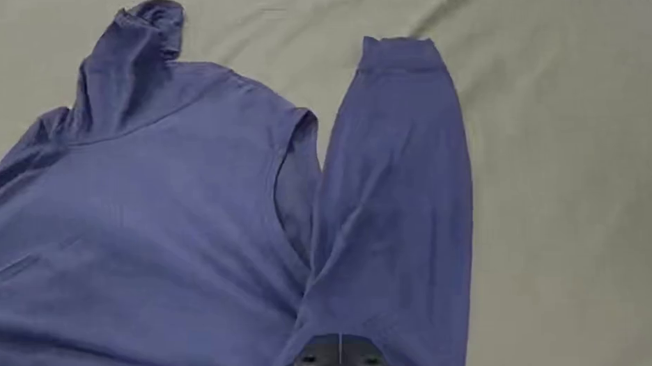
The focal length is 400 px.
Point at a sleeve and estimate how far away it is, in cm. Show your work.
Position in the image: (391, 181)
Opposite edges: (315, 236), (473, 230)
Size in pixels = sqrt((473 - 315)^2 + (236 - 230)^2) = 158 px
Physical size ≈ 12.0 cm
Distance from the camera = focal length * physical size / size in pixels = 400 * 12.0 / 158 = 30.4 cm
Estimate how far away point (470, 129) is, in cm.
35.2
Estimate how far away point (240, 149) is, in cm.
33.6
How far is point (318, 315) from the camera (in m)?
0.247
